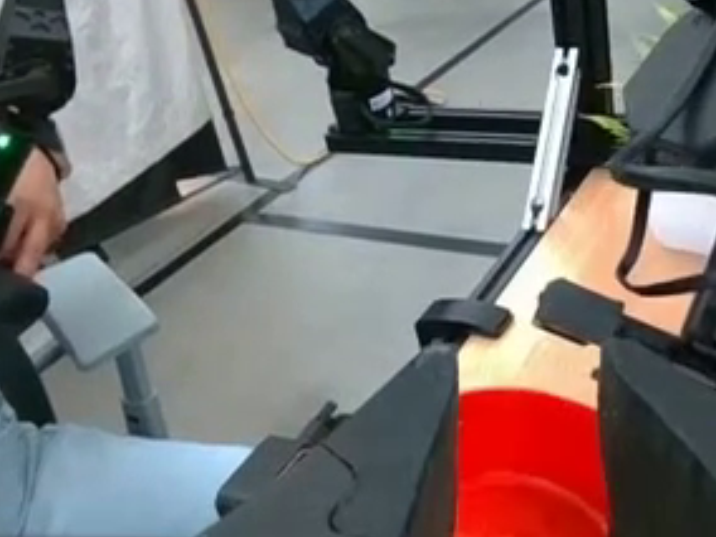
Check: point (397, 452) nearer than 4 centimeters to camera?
no
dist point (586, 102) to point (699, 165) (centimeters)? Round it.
38 centimeters
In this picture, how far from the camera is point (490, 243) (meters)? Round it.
2.11 meters
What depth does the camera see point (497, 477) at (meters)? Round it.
0.40 meters
